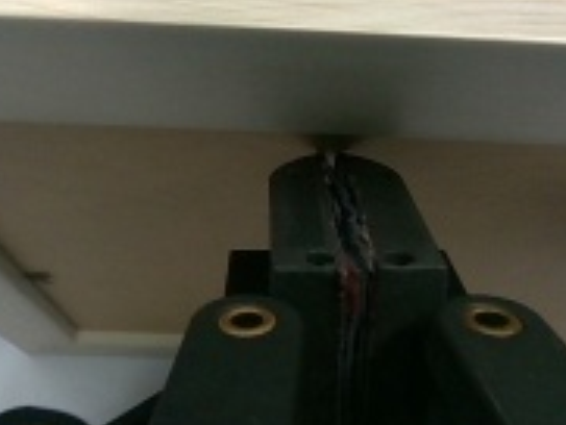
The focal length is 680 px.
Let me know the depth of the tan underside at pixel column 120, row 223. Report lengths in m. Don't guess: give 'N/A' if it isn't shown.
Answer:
0.16 m
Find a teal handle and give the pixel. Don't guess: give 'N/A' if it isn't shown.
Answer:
N/A
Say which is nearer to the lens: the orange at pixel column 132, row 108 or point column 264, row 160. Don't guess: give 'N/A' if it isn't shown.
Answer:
N/A
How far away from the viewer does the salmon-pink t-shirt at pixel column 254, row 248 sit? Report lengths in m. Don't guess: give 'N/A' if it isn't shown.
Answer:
N/A
